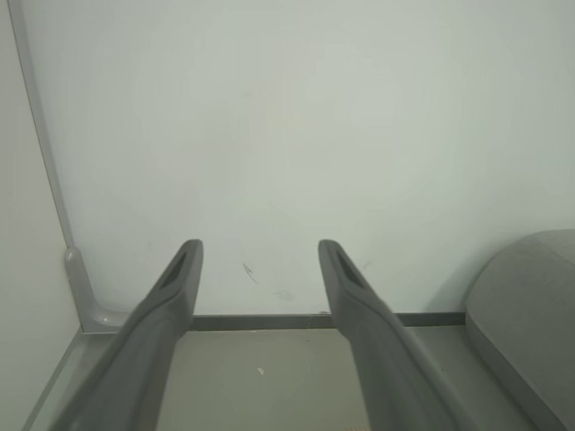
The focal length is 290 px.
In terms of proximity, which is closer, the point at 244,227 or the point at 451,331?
the point at 244,227

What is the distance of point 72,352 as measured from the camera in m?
0.528

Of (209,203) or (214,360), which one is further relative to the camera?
(214,360)

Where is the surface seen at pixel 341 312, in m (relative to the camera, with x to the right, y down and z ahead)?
(0.015, 0.027, 0.083)

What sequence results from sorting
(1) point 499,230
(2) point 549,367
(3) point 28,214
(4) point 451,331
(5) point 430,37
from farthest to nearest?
(4) point 451,331
(1) point 499,230
(2) point 549,367
(5) point 430,37
(3) point 28,214

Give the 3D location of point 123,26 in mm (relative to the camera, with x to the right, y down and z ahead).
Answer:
(-234, -272, 390)

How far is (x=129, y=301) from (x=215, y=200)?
316 millimetres

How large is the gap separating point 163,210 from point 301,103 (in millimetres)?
314

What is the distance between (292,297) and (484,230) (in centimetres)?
45.1

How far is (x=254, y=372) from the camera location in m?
0.622

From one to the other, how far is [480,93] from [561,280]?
351mm

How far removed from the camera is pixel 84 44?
0.392 m

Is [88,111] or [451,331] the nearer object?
[88,111]

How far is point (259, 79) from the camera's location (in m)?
0.454

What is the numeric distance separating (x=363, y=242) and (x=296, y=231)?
0.491ft

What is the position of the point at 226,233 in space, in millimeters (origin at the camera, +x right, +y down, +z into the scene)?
(-120, 37, 581)

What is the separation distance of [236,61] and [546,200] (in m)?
0.697

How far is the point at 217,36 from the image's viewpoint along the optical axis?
0.415 metres

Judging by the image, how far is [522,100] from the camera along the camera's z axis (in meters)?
0.527

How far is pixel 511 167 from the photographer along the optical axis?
1.951 ft

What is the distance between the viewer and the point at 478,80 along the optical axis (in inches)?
19.70

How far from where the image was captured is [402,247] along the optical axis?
2.171 feet

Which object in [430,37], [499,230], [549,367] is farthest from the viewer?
[499,230]
